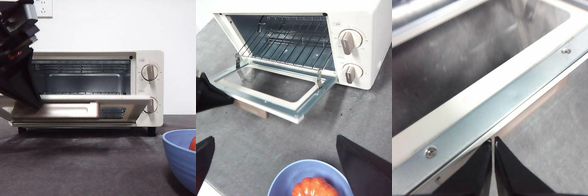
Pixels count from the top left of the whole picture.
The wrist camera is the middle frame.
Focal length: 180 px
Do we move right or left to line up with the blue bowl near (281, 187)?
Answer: Right
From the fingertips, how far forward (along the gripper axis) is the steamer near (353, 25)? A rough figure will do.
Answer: 0.18 m
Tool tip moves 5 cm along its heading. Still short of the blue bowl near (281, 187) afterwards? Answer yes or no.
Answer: Yes
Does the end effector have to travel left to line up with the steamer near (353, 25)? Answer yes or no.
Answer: No
